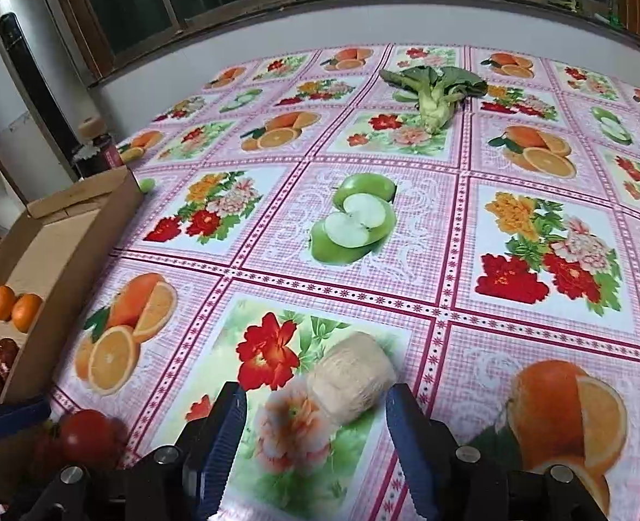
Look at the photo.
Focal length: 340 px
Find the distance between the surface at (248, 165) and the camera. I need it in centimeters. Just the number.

29.0

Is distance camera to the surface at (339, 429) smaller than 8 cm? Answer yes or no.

no

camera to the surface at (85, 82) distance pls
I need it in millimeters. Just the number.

1444

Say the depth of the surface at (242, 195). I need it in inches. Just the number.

10.1

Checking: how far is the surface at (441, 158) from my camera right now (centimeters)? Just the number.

23.9

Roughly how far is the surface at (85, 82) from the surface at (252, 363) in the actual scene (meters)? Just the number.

2.196

